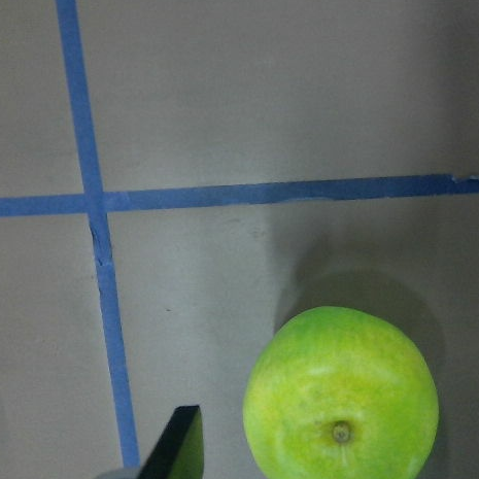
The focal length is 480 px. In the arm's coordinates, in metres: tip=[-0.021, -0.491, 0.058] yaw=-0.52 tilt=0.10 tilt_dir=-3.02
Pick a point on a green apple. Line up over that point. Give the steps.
Green apple: pixel (340, 403)
Where the gripper would land: (345, 386)
Offset right in the image ≈ -0.002 m
Offset up in the image ≈ -0.006 m
Image right, in the arm's axes = (cos(yaw), sin(yaw)) = (cos(-0.52), sin(-0.52)) = (0.868, -0.497)
Image up, in the arm's axes = (-sin(yaw), cos(yaw)) = (0.497, 0.868)
Move = offset right × image right + offset up × image up = -0.002 × (0.868, -0.497) + (-0.006) × (0.497, 0.868) = (-0.005, -0.004) m
Target = tip + move = (-0.021, -0.491) + (-0.005, -0.004) = (-0.026, -0.495) m
Length of the move = √((-0.005)² + (-0.004)²) = 0.006 m
Already lined up (within 0.02 m)? 0.006 < 0.02, so yes
